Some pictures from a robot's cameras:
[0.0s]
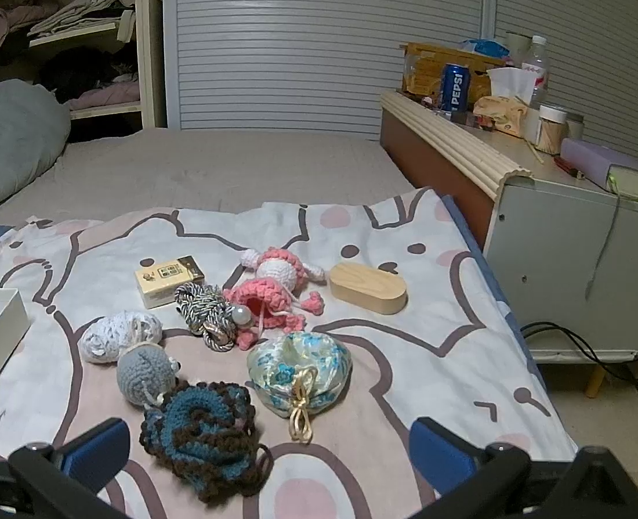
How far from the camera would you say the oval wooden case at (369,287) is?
465 mm
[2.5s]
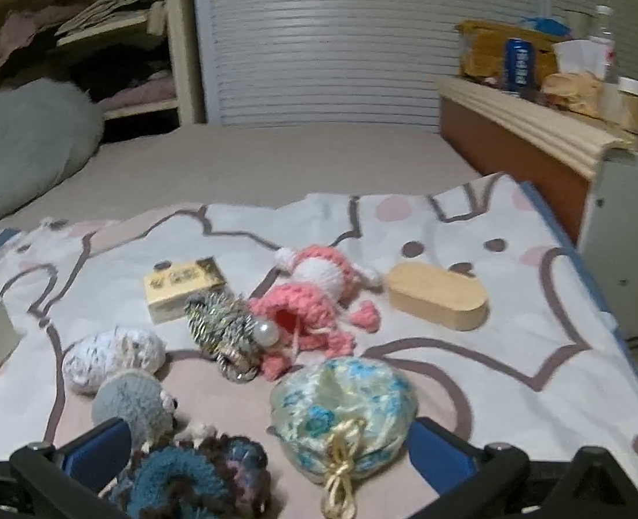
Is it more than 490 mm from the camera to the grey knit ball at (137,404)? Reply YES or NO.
NO
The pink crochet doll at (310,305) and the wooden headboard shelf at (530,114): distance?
382 mm
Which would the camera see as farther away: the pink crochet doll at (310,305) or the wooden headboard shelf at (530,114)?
the wooden headboard shelf
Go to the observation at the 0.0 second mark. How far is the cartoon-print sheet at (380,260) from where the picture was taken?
530 mm
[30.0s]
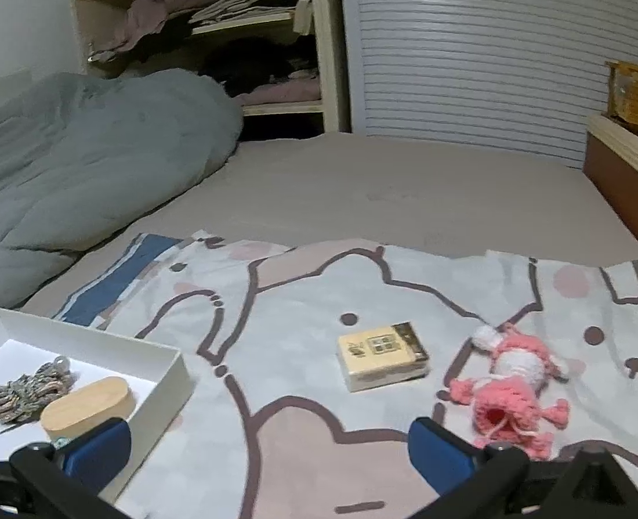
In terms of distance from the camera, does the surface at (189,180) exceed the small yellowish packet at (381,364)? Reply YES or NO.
YES
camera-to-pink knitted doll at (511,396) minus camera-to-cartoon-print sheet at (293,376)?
-97 mm
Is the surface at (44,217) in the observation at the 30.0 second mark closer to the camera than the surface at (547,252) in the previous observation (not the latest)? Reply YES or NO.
NO
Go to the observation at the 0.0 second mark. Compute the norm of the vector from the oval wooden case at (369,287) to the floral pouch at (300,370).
147 mm
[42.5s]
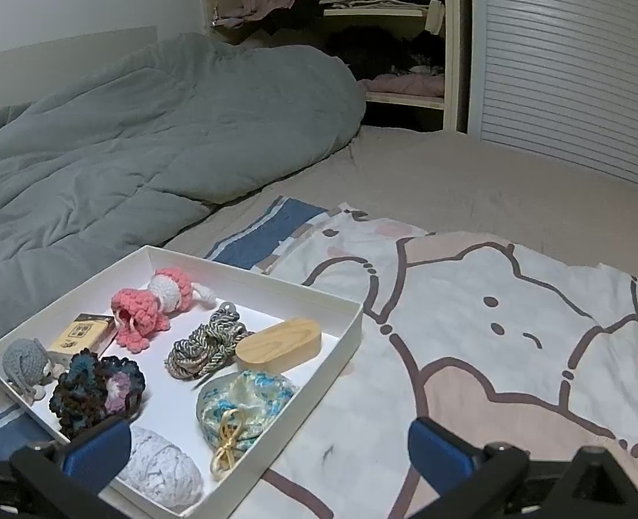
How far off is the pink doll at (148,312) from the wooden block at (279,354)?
147 mm
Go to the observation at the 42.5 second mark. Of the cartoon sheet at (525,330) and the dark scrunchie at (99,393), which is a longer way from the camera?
the cartoon sheet
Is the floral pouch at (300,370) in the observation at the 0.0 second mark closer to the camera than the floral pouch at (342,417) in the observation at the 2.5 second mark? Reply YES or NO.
NO
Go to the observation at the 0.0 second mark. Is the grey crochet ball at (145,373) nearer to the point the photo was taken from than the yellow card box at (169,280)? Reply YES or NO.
YES
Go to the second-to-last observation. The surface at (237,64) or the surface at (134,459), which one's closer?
the surface at (134,459)
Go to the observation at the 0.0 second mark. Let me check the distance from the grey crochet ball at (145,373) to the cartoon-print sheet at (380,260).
316 mm
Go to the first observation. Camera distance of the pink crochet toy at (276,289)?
415 mm
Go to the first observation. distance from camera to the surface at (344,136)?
1131 mm
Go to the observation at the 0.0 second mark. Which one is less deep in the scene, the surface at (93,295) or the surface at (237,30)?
the surface at (93,295)
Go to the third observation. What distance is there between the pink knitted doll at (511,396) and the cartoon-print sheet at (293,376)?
190 mm
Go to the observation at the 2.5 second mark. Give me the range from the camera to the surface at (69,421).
256 mm
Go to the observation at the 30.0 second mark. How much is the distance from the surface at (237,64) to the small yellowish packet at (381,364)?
1180 mm
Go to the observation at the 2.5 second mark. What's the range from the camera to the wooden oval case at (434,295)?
343 mm
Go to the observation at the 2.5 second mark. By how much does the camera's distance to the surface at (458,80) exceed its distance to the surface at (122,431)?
744 mm
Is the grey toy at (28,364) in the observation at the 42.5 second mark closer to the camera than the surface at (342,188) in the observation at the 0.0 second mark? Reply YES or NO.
YES
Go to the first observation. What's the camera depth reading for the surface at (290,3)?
1038 mm
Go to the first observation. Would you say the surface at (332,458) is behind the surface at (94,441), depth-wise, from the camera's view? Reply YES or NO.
YES
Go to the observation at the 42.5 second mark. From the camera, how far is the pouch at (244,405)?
330 mm
